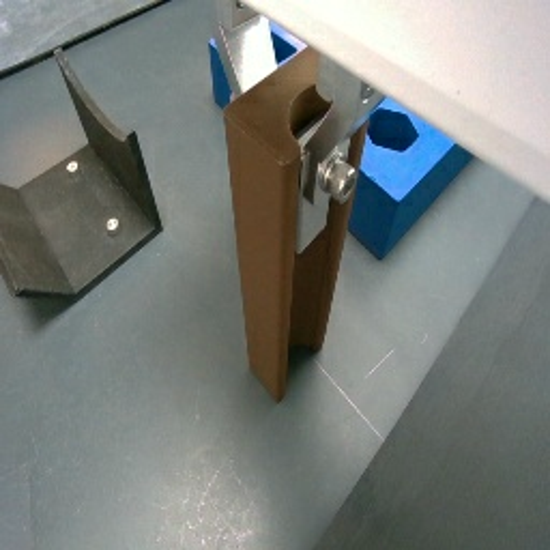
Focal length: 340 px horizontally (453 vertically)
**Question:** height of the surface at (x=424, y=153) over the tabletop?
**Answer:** Its height is 50 mm.

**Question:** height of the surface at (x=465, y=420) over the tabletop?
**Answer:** Its height is 36 mm.

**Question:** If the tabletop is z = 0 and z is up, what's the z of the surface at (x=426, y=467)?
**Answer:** It's 32 mm up.

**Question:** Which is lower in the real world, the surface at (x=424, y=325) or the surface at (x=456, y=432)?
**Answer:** The surface at (x=424, y=325) is lower.

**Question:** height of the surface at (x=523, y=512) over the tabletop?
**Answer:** Its height is 64 mm.

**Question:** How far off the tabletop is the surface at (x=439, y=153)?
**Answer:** It's 50 mm up.

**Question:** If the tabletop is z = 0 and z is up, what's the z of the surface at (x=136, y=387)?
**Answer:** Its height is 0 mm.

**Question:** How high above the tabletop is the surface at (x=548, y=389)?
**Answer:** It's 57 mm up.

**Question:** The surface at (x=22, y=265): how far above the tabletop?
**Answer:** It's 29 mm up.

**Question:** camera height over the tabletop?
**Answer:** It's 213 mm up.

